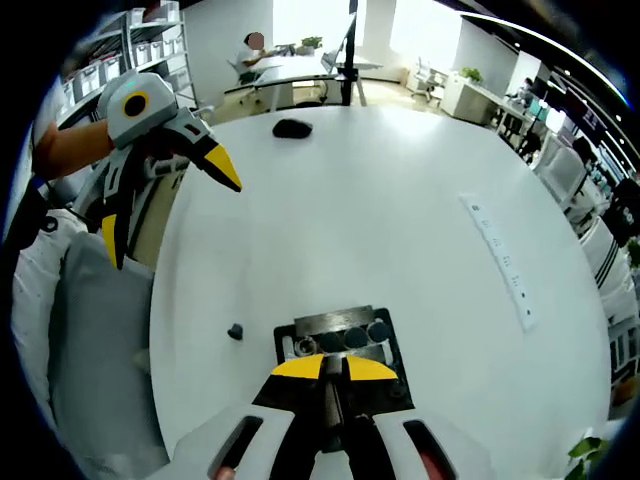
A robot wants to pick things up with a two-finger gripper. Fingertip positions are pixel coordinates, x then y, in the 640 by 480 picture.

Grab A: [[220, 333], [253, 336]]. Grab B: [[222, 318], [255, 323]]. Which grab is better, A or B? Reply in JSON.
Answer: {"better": "A", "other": "slips"}

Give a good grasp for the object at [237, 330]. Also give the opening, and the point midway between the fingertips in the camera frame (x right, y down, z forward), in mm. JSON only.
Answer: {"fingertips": [[223, 332], [249, 334]], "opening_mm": 34, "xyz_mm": [-111, 92, 225]}

